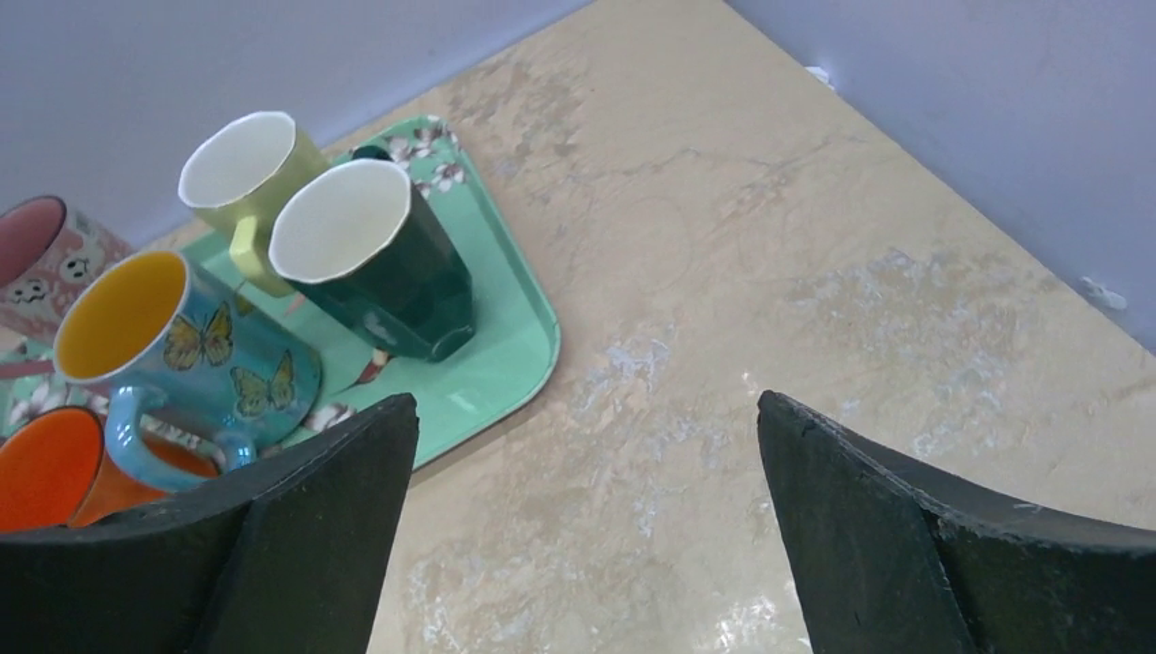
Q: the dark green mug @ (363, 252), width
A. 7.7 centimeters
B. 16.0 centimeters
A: A
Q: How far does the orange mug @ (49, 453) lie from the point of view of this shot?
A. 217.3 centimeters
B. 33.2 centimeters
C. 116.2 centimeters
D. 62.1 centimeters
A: B
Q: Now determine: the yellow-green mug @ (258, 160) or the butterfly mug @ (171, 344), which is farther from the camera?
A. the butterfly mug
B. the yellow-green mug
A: B
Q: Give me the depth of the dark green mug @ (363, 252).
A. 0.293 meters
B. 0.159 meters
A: A
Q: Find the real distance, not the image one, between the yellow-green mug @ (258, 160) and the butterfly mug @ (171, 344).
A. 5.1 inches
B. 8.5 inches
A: A
